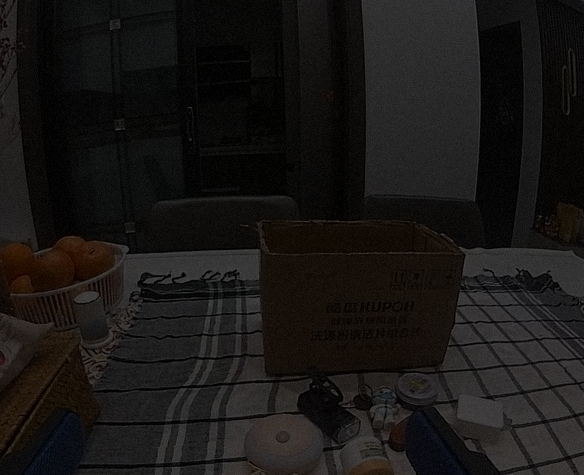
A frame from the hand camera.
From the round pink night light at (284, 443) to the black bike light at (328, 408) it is 3in.
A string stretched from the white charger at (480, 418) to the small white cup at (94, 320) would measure 19in.
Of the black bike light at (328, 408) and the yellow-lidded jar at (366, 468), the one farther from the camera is the black bike light.
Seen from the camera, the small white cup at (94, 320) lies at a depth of 19in.
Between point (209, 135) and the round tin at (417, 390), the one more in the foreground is the round tin at (417, 390).
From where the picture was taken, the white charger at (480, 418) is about 13in away.
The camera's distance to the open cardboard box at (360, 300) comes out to 16in.
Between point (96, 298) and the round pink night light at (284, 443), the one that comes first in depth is the round pink night light at (284, 443).
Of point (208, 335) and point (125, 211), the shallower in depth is point (208, 335).
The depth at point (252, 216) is 36in.
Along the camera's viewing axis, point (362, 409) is 15in out.
